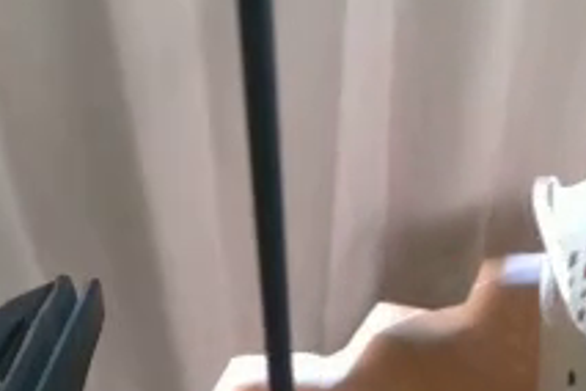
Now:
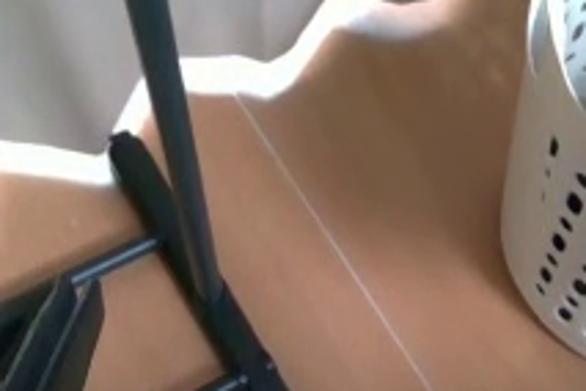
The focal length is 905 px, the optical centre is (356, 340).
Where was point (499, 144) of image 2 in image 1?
out of view
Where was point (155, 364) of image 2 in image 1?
out of view
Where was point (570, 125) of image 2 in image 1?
[581, 353]
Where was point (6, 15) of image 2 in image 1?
[137, 315]
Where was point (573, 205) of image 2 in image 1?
out of view
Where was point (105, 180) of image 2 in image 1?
out of view
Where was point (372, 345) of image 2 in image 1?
out of view
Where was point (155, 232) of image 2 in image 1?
out of view
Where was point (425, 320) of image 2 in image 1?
out of view
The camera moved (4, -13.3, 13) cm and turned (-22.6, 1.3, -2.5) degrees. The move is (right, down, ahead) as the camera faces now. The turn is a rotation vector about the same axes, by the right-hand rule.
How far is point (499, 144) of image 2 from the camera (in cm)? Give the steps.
Same point in image 1: out of view, so can't triangulate
Depth by eye ≈ 94.8 cm
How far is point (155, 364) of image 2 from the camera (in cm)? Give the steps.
Same point in image 1: out of view, so can't triangulate
Depth by eye ≈ 83.1 cm
